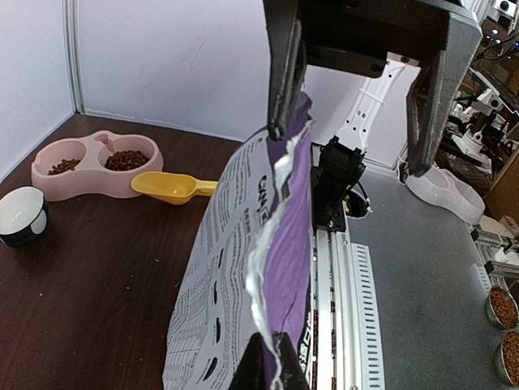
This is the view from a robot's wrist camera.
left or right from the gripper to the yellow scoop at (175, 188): left
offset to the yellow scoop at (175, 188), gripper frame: 6.7 inches to the left, 3.4 inches down, 15.0 inches forward
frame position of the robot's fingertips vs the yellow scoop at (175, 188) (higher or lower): lower
